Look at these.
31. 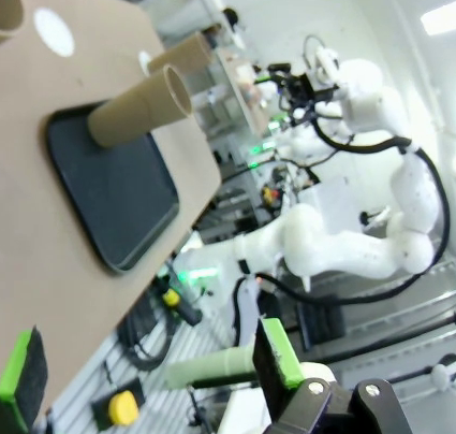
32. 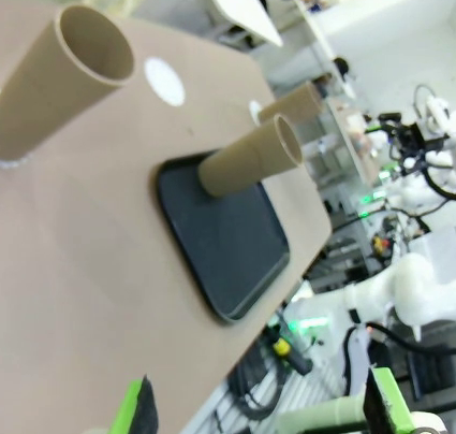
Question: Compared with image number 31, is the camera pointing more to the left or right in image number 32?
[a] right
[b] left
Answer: b

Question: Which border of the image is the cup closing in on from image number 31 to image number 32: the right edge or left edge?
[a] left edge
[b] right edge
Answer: b

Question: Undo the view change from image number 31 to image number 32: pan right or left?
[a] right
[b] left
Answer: a

